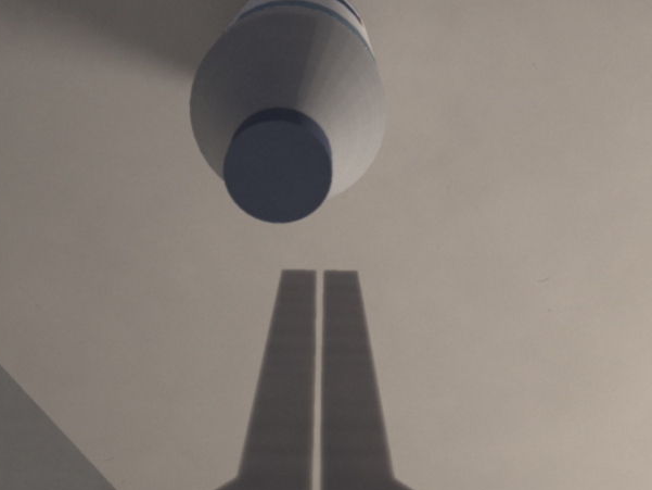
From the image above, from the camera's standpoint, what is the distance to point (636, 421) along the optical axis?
0.456 m

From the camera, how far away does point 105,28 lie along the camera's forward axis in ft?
1.099

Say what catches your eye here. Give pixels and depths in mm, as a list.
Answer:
- bottle [290,82]: 196 mm

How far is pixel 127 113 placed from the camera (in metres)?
0.355

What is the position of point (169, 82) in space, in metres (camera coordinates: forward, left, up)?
(0.347, 0.083, 0.086)

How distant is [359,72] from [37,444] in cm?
149.7

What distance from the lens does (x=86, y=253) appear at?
0.395 m

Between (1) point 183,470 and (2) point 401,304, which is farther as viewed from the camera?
(1) point 183,470

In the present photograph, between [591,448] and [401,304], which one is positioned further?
[591,448]

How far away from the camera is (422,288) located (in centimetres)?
40.6

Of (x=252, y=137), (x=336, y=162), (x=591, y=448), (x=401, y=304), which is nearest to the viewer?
(x=252, y=137)

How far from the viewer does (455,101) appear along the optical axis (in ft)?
1.154

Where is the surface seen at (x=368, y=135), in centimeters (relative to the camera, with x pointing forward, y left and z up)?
(21.9, -1.4, 3.7)

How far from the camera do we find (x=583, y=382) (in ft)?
1.445

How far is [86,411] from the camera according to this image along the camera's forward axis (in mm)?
452

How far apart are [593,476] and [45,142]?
435 millimetres

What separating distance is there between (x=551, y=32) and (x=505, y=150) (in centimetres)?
6.6

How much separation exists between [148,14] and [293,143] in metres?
0.197
